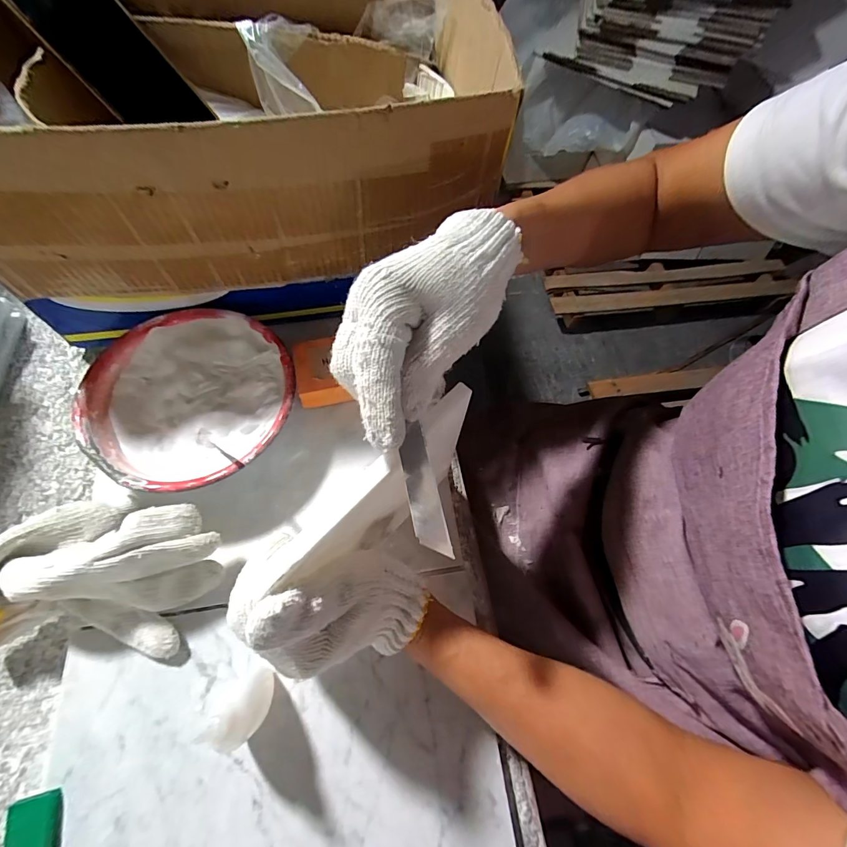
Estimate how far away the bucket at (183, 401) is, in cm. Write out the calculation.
Endpoints: (75, 398), (294, 397)
Real size ≈ 19.6 cm
Size in the image = √((294 − 75)² + (398 − 397)²) = 219 px
Focal length ≈ 400 px
Distance = focal length × real size ÷ size in the image = 400 × 19.6 ÷ 219 = 35.8 cm
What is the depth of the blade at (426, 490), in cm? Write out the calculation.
Endpoints: (410, 423), (442, 555)
Real size ≈ 6.8 cm
Size in the image = √((442 − 410)² + (555 − 423)²) = 136 px
Distance = focal length × real size ÷ size in the image = 400 × 6.8 ÷ 136 = 20.0 cm
